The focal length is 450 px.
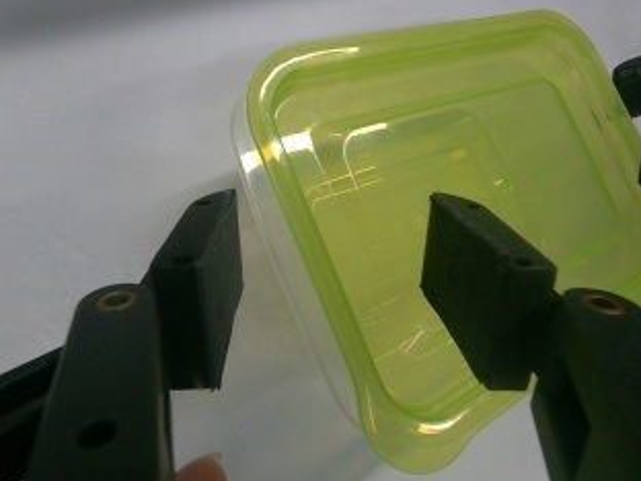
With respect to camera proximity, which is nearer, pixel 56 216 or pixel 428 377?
pixel 56 216

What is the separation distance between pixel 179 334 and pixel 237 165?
3.50 inches

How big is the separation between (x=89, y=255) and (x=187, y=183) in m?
0.038

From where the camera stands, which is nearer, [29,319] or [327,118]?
[29,319]

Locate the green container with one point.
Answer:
(444,188)

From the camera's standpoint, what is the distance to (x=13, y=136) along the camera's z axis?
12.9cm

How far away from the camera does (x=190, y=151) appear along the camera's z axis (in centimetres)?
15.1

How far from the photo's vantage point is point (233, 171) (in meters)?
0.156

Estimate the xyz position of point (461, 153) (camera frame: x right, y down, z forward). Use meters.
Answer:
(0.058, -0.036, 0.186)

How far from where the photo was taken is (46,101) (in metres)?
0.135

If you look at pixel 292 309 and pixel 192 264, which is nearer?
pixel 192 264

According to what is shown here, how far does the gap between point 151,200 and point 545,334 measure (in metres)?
0.117

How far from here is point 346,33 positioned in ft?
0.630

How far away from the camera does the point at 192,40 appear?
16.1 centimetres

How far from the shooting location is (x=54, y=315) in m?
0.123

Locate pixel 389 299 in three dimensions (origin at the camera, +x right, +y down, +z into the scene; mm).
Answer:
(25, 21, 164)

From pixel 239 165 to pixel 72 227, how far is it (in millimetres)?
56

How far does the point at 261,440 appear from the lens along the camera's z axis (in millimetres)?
138
